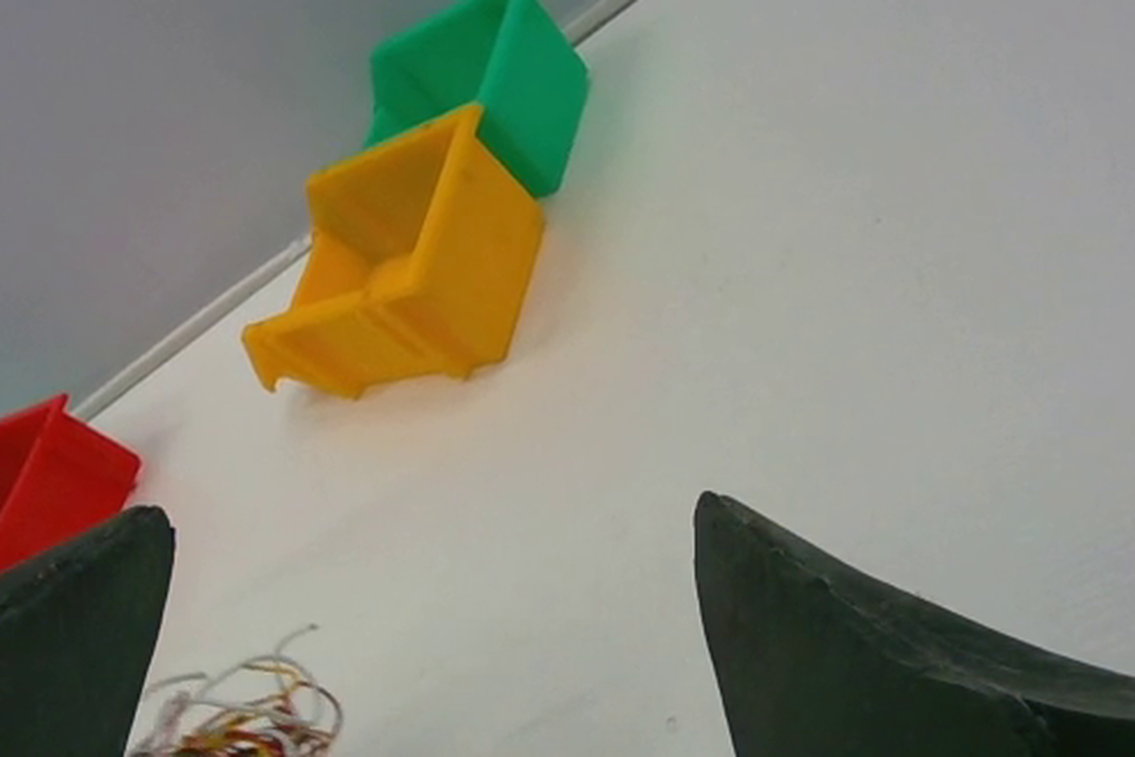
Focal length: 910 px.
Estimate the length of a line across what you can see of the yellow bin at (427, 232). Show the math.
Physical size: about 17.9 cm
Opposite edges: (245, 343), (538, 206)
Size in the image = sqrt((538 - 245)^2 + (343 - 206)^2) = 323 px
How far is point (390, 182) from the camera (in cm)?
52.9
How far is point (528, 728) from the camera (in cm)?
34.4
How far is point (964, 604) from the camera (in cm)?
27.1
